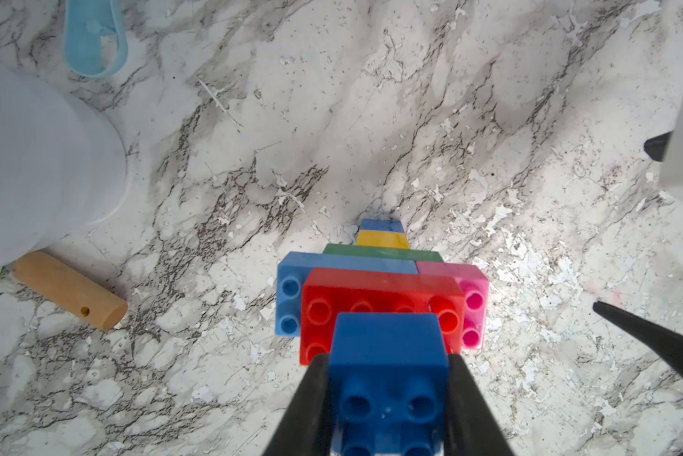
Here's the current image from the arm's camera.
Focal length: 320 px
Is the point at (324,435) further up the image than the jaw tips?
No.
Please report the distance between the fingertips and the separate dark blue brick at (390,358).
~2.5 cm.
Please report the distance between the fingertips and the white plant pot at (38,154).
~21.0 cm.
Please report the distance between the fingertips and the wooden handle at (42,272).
~28.9 cm.
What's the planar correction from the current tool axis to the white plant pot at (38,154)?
Left 18.4 cm, up 2.7 cm.
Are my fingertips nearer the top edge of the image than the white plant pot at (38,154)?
No.
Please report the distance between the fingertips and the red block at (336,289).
~2.6 cm.
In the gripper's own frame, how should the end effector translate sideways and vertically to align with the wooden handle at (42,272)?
Left 25.2 cm, down 7.0 cm.
